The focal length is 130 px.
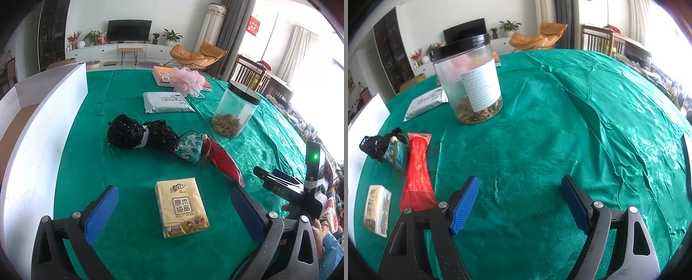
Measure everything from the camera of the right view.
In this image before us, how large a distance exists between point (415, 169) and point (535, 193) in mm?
131

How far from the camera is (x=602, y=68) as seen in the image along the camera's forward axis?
0.31 meters

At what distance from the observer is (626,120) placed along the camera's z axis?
0.525ft

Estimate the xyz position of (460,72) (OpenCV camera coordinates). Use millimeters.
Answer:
(-65, -79, 125)

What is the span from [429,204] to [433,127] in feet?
0.47

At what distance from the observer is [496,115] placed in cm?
19.0

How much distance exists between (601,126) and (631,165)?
66 millimetres

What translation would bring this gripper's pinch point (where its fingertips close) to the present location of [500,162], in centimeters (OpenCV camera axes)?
(-2.0, -1.5, 0.9)

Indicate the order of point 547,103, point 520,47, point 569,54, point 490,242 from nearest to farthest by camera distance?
1. point 490,242
2. point 547,103
3. point 569,54
4. point 520,47

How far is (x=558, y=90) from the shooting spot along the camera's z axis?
22.0 cm

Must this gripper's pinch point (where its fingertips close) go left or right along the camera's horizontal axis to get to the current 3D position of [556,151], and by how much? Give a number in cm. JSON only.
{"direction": "right", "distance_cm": 4.0}

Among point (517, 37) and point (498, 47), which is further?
point (498, 47)

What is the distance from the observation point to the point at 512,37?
64.32 inches

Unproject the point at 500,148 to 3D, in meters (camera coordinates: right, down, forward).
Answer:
(-0.020, 0.008, 0.150)

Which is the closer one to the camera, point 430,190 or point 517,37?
point 430,190

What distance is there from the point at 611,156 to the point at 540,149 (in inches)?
3.33

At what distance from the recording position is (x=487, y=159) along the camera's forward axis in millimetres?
143

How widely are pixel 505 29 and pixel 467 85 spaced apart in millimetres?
2868

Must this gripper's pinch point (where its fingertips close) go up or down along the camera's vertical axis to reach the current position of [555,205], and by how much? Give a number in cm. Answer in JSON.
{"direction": "down", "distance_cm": 1.8}

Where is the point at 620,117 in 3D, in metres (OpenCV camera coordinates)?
(0.165, -0.039, 0.165)

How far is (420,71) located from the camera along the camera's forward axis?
199.8 centimetres

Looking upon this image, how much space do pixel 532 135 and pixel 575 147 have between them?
0.172 feet

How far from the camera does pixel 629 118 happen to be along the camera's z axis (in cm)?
16.2

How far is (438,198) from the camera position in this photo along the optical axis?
11.5cm

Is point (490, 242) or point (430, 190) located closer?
point (490, 242)

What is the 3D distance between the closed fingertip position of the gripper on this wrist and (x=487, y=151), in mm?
49

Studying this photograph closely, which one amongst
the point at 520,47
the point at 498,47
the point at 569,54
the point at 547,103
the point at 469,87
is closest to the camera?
the point at 469,87
